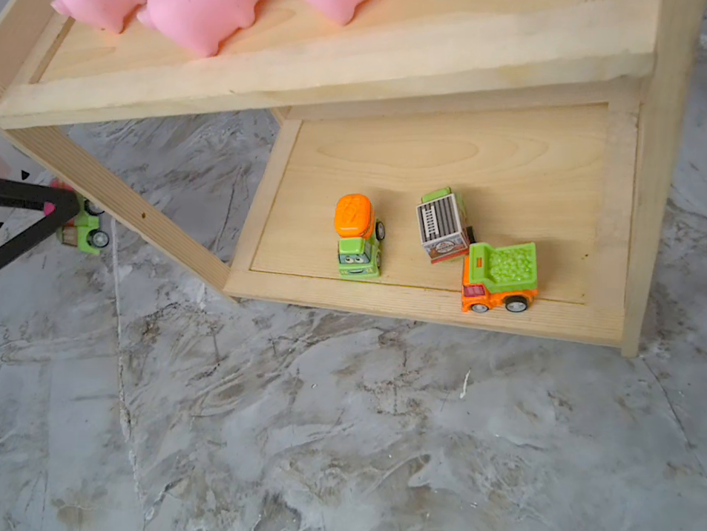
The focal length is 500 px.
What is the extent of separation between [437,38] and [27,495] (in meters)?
0.47

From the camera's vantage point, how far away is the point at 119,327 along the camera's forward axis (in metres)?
0.47

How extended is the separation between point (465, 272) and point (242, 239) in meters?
0.21

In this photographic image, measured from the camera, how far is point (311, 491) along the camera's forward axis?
327mm

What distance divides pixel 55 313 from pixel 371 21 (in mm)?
482

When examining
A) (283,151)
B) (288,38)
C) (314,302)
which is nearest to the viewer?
(288,38)

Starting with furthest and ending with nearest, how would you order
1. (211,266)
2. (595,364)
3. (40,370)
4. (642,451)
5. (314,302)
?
(40,370)
(211,266)
(314,302)
(595,364)
(642,451)

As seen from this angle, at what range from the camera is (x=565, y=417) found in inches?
11.17

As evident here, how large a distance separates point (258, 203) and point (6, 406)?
30.9cm

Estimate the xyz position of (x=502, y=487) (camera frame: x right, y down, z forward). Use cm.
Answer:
(8.6, 11.9, 28.1)

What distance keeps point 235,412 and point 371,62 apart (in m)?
0.29

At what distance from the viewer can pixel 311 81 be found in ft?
0.55

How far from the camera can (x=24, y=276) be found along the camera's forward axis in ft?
1.87

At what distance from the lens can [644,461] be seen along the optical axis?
0.26 meters

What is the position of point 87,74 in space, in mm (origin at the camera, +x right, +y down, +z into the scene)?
(-123, -82, 238)

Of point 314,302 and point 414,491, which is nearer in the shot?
point 414,491

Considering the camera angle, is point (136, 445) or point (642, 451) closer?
point (642, 451)

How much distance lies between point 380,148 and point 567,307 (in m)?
0.19

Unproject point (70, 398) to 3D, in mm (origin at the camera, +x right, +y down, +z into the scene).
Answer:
(-254, 112, 455)

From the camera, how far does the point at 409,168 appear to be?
0.39 meters

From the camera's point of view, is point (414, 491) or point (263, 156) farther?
point (263, 156)

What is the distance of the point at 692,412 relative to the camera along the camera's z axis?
0.26 metres

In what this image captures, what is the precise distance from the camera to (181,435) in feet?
1.27
